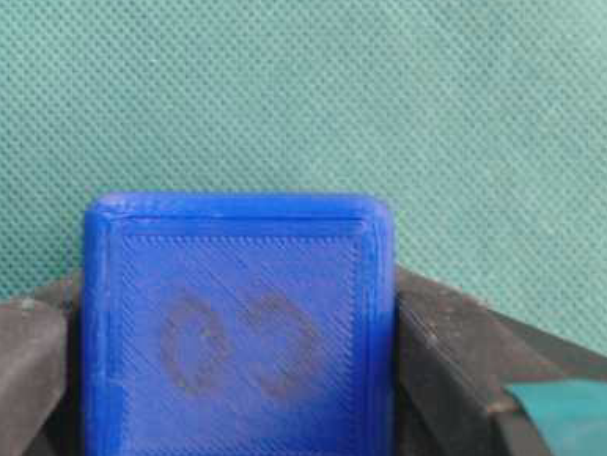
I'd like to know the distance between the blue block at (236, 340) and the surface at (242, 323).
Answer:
approx 0.2 centimeters
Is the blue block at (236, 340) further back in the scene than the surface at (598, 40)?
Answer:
Nope
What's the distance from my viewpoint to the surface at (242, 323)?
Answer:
Estimated at 12.6 centimeters.
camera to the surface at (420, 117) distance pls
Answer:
It's 15.9 centimeters away.
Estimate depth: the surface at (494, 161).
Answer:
About 16.0 centimeters from the camera.
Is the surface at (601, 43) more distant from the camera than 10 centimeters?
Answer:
Yep
